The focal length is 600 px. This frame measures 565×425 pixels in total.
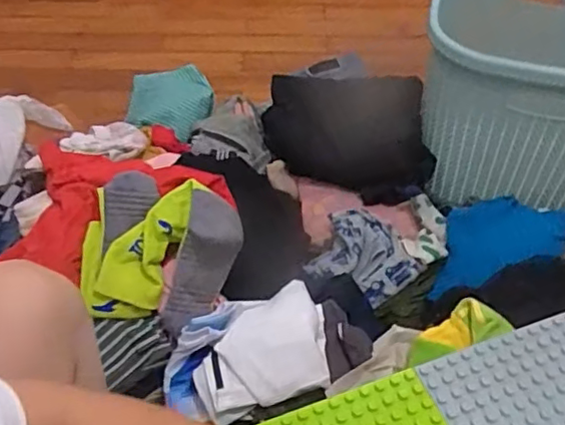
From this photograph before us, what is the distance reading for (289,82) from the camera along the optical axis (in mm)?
1151

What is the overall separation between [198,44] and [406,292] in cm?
93.6

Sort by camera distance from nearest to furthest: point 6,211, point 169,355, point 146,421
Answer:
point 146,421, point 169,355, point 6,211

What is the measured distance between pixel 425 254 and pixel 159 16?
115.3cm

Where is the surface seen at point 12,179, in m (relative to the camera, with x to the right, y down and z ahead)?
(-0.466, -0.056, 1.032)

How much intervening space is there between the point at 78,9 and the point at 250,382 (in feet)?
4.22

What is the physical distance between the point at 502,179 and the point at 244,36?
0.89 meters

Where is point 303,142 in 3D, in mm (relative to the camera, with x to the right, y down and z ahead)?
(39, -132, 1132)

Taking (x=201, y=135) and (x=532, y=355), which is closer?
(x=532, y=355)

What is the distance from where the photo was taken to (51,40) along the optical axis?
1589 millimetres

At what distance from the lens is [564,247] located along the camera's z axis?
0.89 meters

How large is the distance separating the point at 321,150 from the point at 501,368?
0.62 metres

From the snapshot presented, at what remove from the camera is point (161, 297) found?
2.662ft

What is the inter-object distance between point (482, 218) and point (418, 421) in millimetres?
469

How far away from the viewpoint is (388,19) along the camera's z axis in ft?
5.95

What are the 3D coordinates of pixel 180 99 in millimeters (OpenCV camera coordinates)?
(-216, -239, 1270)

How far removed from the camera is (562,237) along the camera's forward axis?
89.5 centimetres

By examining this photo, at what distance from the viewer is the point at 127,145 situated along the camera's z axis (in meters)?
1.03

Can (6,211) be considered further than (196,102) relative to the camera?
No

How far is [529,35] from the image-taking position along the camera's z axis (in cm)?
122.1

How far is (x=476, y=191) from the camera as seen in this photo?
41.77 inches

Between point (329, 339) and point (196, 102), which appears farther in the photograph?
point (196, 102)

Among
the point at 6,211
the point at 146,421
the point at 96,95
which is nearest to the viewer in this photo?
the point at 146,421
